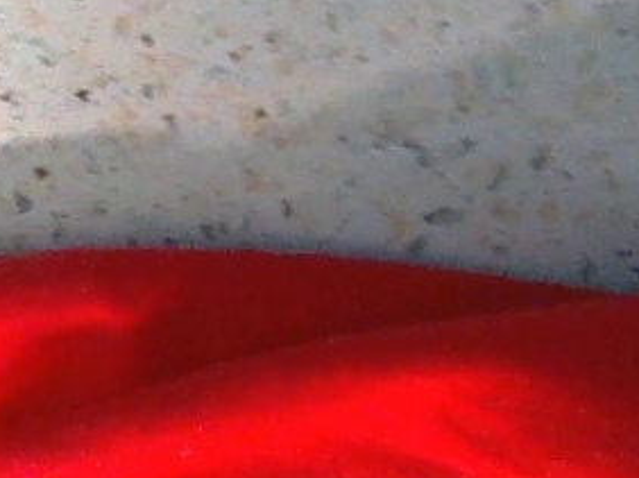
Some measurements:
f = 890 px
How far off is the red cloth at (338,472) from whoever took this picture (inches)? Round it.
4 inches.
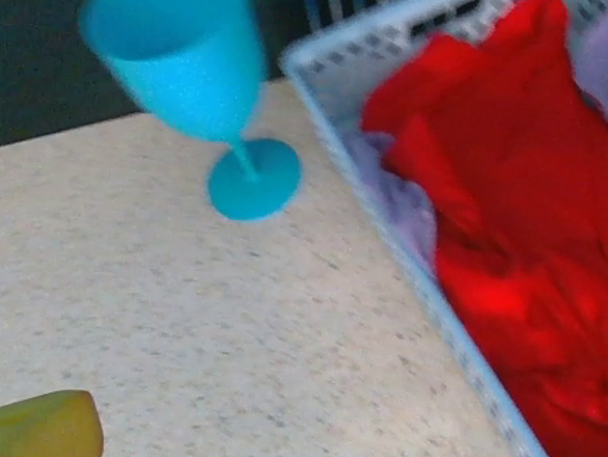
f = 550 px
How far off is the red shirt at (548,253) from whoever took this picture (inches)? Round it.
11 inches.
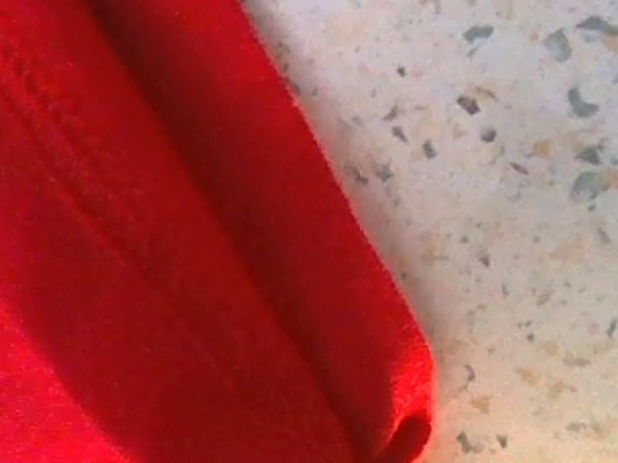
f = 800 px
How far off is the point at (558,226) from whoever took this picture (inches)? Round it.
3 inches.
